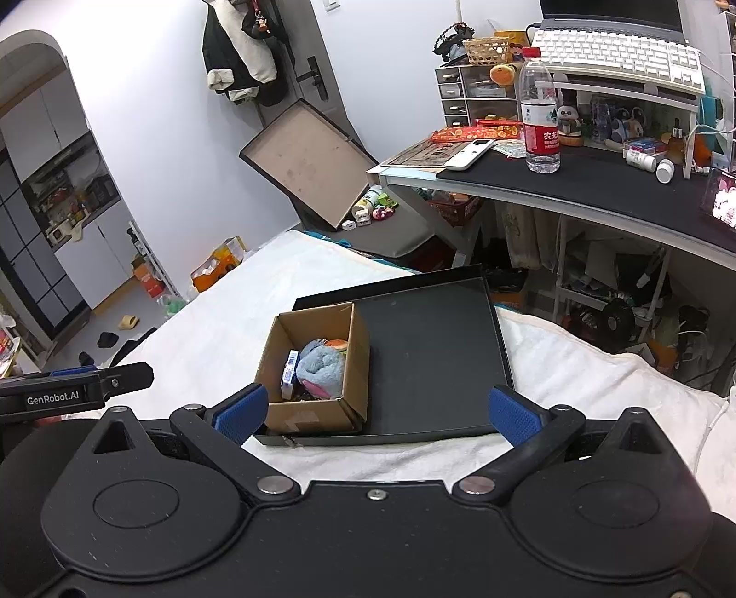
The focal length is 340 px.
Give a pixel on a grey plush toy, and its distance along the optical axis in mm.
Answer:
(322, 368), 524 mm

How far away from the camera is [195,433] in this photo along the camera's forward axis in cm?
7.1

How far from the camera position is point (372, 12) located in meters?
0.825

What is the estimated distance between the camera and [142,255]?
6.092ft

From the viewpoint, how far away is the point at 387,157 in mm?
1232

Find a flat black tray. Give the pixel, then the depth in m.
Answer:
(432,359), 0.558 m

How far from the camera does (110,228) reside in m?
2.121

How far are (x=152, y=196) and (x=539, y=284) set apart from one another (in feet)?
5.904

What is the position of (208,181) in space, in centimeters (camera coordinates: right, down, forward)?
(-91.5, -67.4, 162.6)

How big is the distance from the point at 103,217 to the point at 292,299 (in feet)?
8.097

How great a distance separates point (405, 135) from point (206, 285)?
115.2cm

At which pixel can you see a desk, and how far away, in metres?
(598, 184), 0.430 metres

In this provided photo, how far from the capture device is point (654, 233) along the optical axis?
0.342 meters

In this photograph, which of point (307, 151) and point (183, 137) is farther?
point (183, 137)

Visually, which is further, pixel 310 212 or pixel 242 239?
pixel 242 239

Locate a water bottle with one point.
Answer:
[538,114]

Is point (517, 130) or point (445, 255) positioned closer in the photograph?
point (517, 130)

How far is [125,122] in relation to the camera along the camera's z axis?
1.185 metres

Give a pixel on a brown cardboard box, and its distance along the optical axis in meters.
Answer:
(318,416), 0.455 meters

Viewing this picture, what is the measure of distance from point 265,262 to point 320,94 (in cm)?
82.4

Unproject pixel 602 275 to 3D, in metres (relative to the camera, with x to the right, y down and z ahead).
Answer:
(0.611, -0.082, 0.783)

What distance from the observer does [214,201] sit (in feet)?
5.526
